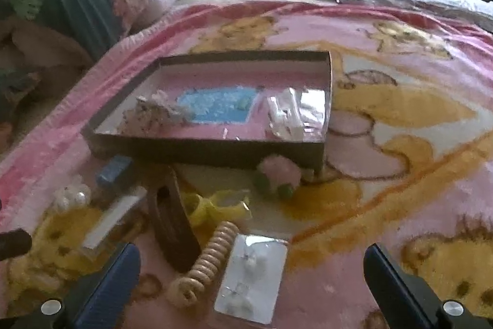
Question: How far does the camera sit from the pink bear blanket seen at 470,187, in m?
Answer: 0.24

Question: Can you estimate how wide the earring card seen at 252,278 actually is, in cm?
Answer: 4

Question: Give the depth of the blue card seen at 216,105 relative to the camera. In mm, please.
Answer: 393

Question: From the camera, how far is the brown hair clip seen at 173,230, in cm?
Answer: 23

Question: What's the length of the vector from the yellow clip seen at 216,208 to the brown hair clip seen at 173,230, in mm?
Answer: 41

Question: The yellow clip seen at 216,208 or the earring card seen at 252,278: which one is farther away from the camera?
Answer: yellow clip

